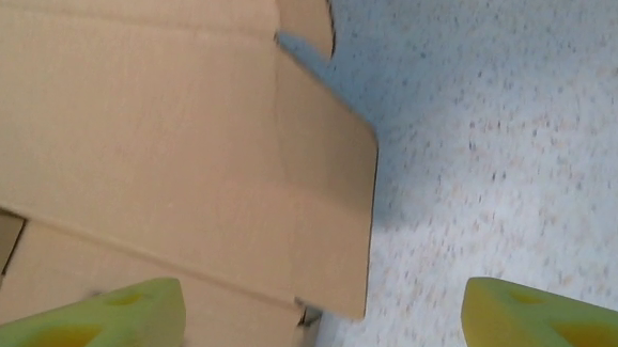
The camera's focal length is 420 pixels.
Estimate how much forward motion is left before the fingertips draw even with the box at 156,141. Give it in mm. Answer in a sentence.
I'd say 123 mm.

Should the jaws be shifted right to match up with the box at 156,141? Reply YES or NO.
NO.

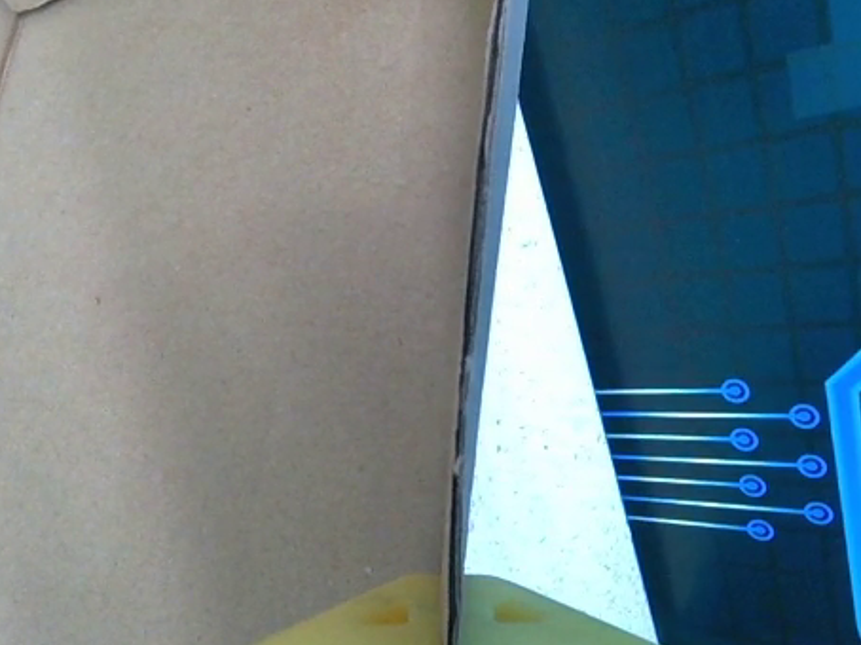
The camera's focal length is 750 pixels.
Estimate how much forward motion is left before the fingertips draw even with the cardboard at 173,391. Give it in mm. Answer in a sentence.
I'd say 59 mm.

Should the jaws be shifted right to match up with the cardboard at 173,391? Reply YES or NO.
NO.

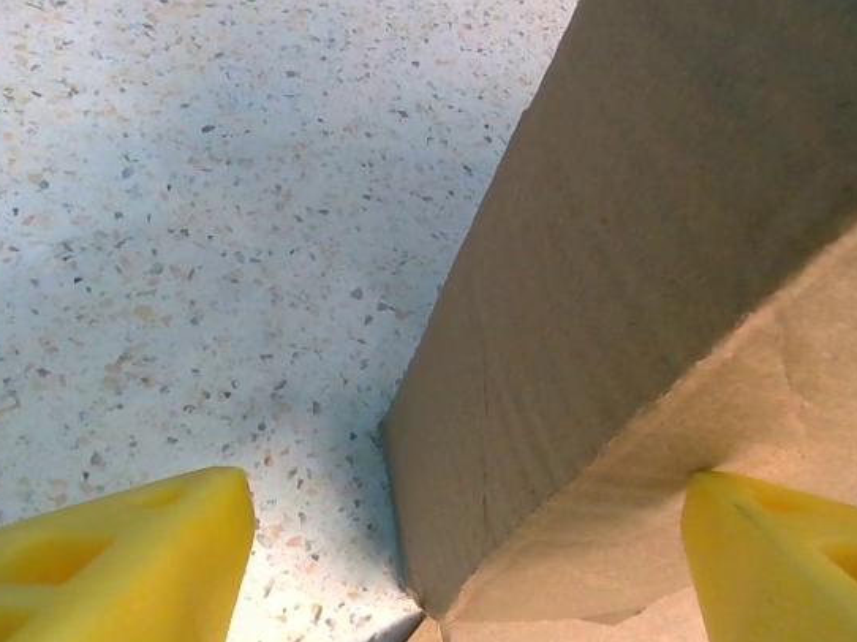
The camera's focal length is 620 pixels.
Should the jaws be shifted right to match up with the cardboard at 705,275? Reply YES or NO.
YES.

